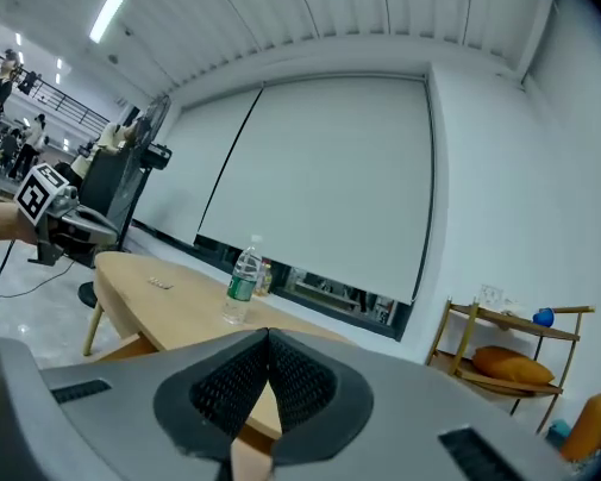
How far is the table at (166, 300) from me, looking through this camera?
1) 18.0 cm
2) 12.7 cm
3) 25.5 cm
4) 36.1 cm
4
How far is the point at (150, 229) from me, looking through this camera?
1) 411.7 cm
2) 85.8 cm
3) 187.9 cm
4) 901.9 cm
3
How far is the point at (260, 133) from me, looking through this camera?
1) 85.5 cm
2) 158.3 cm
2
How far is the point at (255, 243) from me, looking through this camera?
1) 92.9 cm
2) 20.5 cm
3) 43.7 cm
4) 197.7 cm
3
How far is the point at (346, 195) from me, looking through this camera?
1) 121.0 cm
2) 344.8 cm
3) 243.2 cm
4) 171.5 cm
1
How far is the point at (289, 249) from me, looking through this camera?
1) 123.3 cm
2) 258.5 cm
1
